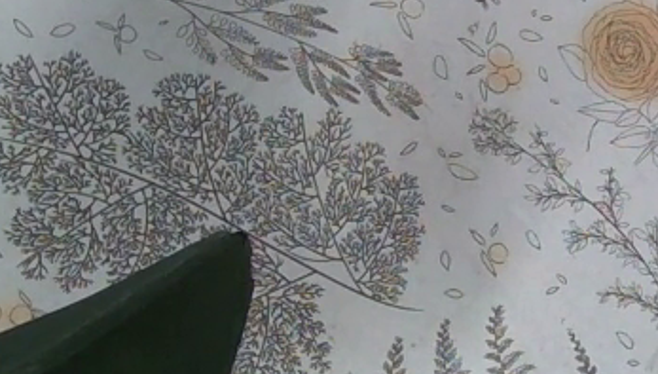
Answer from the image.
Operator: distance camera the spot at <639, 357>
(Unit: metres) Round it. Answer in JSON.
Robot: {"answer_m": 0.29}
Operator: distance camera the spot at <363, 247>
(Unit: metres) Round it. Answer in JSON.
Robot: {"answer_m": 0.29}
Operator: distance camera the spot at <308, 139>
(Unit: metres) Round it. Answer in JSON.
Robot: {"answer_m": 0.29}
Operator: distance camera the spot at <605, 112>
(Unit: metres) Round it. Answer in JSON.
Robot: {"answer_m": 0.29}
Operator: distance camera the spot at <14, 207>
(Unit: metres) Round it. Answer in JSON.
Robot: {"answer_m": 0.29}
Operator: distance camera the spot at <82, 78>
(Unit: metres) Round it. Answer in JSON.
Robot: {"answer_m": 0.29}
